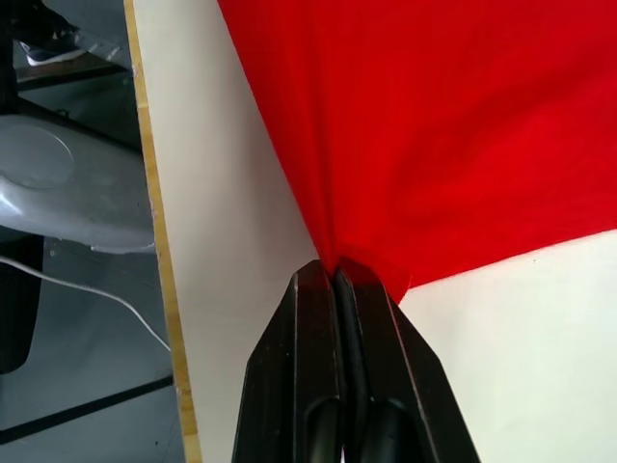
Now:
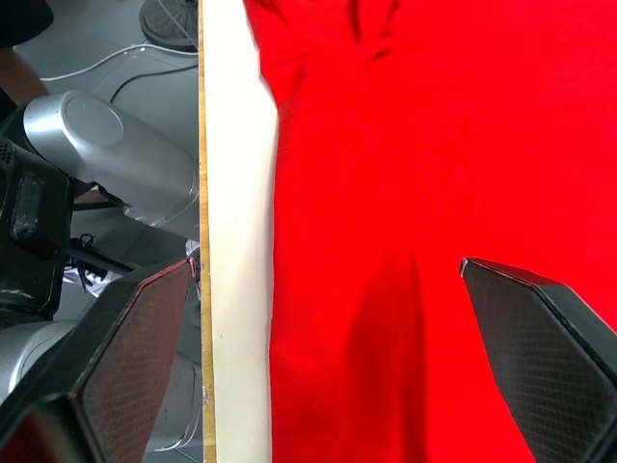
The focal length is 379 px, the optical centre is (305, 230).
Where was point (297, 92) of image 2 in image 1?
out of view
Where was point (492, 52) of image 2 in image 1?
out of view
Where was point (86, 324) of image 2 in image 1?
on the gripper
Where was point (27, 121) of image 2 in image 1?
out of view
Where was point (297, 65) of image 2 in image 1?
out of view
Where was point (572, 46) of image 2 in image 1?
out of view
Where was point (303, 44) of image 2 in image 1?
out of view
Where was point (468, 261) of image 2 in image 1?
on the gripper
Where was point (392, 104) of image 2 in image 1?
out of view
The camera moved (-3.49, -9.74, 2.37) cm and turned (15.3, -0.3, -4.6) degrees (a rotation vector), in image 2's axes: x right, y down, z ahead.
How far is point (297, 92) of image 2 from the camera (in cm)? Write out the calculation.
Match in image 1: out of view, so can't triangulate
Estimated depth: about 21.6 cm
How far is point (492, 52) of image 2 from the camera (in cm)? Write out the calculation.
Match in image 1: out of view, so can't triangulate
Estimated depth: about 22.9 cm
